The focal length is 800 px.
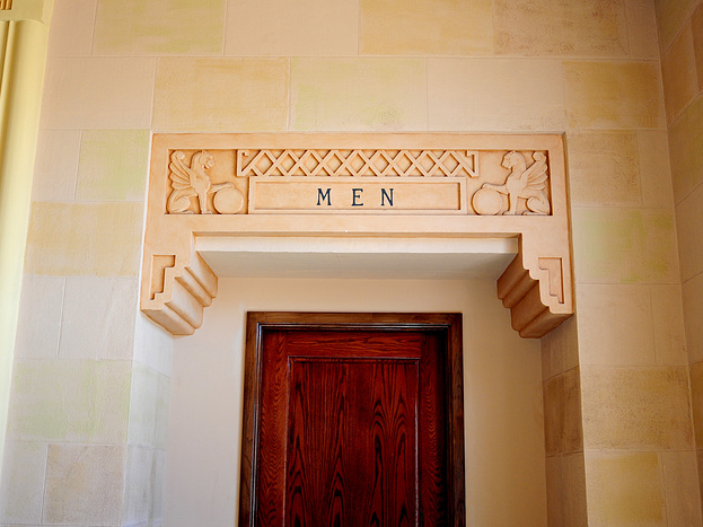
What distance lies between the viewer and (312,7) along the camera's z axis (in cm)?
381

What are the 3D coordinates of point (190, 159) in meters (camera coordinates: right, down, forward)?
(-0.74, -0.48, 3.66)

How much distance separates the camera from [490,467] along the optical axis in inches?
155

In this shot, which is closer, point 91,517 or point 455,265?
point 91,517

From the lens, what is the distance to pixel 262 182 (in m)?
3.61

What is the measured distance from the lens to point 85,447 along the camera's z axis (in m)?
3.28

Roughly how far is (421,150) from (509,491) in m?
1.70

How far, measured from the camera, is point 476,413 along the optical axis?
13.1 ft

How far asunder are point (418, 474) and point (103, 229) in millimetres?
1941

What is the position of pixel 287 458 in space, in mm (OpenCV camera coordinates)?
(-325, 987, 4046)

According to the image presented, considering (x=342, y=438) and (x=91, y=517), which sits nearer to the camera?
(x=91, y=517)

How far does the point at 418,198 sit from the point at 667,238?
3.61ft

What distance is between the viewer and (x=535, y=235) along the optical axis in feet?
11.6

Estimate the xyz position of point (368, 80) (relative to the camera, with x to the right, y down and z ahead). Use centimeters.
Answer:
(8, -84, 370)

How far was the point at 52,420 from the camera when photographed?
3310mm

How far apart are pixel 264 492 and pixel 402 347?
1012 mm

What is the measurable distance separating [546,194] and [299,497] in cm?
191

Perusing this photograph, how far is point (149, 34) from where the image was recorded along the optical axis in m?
3.77

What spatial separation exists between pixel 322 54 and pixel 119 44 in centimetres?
96

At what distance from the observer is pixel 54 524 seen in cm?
322
